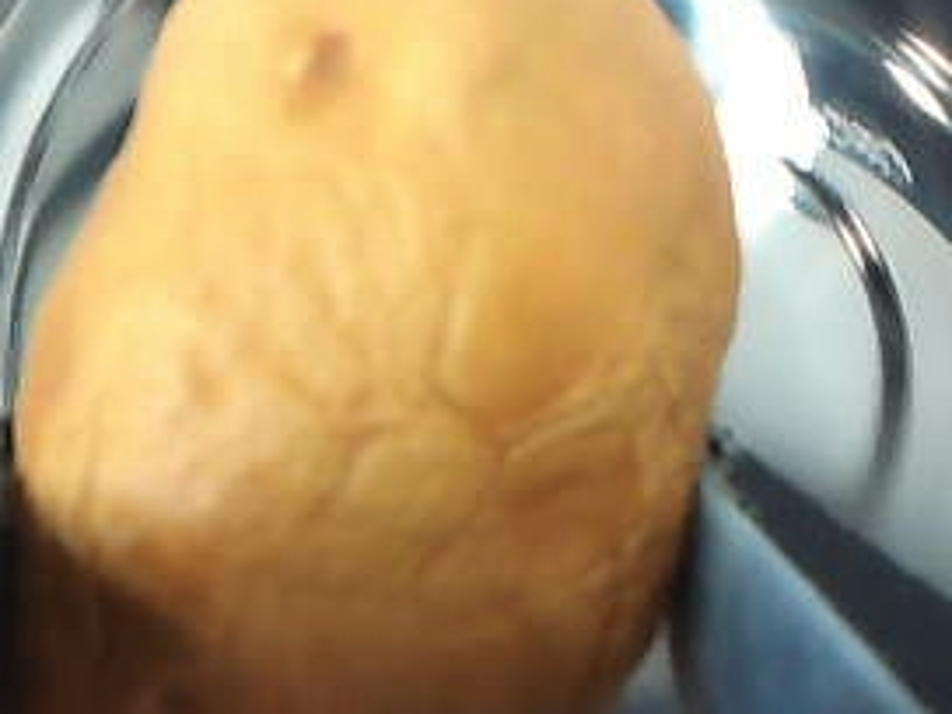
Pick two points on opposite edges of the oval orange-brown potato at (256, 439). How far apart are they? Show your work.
True span: about 4.8 cm
Endpoints: (21, 386), (679, 535)
Span in pixels = sqrt((679 - 21)^2 + (535 - 386)^2) = 675 px
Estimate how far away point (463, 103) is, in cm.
10.6
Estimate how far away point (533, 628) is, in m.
0.104
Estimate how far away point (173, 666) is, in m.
0.103
